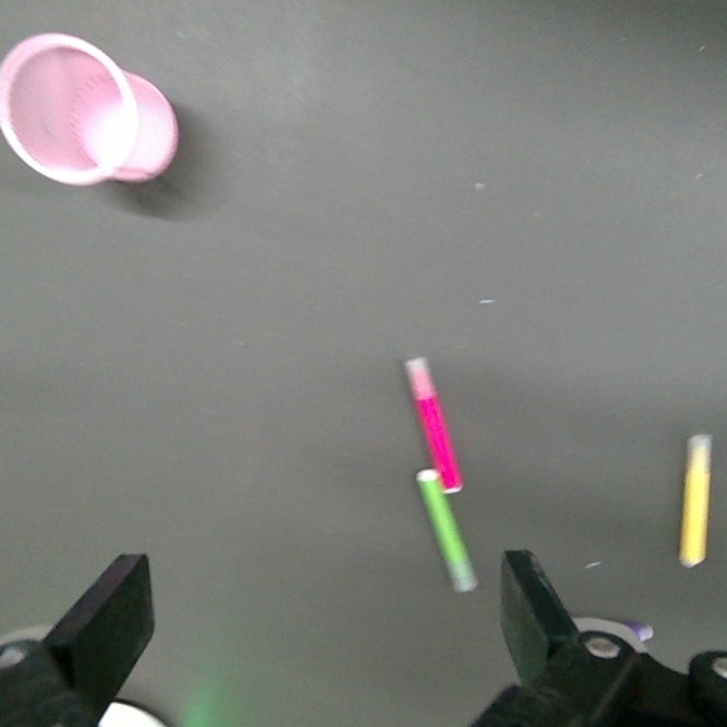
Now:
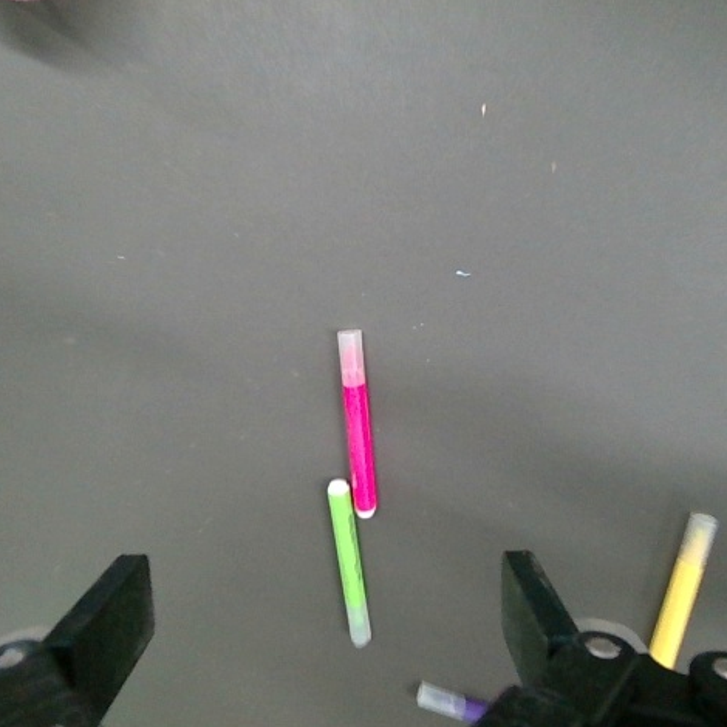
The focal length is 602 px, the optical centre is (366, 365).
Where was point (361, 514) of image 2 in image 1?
[450, 490]
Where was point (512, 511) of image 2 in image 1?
[559, 464]
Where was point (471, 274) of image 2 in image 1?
[493, 300]
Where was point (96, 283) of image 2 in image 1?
[223, 365]
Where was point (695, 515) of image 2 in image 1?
[691, 439]
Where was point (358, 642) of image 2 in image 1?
[464, 589]
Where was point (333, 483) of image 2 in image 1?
[420, 473]
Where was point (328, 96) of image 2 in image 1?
[368, 200]
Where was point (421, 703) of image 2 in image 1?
hidden
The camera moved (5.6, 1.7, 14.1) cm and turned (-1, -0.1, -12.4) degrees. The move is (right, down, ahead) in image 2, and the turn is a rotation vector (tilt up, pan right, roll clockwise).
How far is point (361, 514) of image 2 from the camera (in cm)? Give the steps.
Same point in image 1: (450, 490)
Lens distortion: small
With the camera's turn undone = (450, 490) rotated by (1, 0.1, 12.4) degrees = (423, 494)
Disparity in x = 423 - 361 = 62 px
Pixels from centre = 423 - 366 = 57 px
Depth = (focal length × move right - pixels from centre × move ahead) / disparity = (602 × 5.6 - 57 × 14.1) / 62 = (3371.2 - 803.7) / 62 = 2567.5 / 62 = 41.4 cm
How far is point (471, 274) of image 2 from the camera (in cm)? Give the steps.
Same point in image 1: (493, 300)
Lens distortion: small
With the camera's turn undone = (493, 300) rotated by (1, 0.1, 12.4) degrees = (506, 318)
Disparity in y = 318 - 274 = 44 px
Pixels from centre = 318 - 365 = -47 px
Depth = (focal length × move down - pixels from centre × move ahead) / disparity = (602 × 1.7 - (-47) × 14.1) / 44 = (1023.4 - (-662.7)) / 44 = 1686.1 / 44 = 38.3 cm
